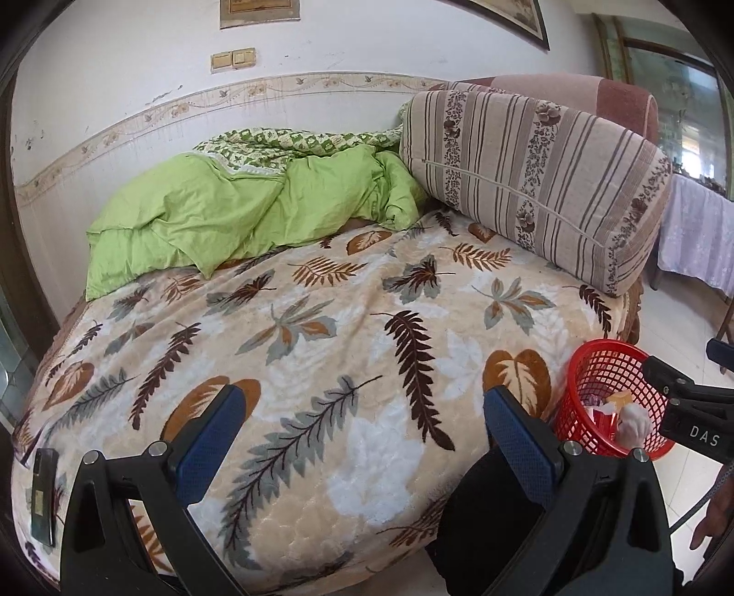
Q: how far is the bed at [321, 321] from the basket at [597, 362] in real life
Use centimetres.
A: 44.4 cm
Q: If I'm looking through this camera, how far away is the bed at [321, 321]? Use centimetres.
A: 43.7 cm
Q: The basket at [597, 362] is how far from the camera? Use centimetres.
A: 31.8 cm
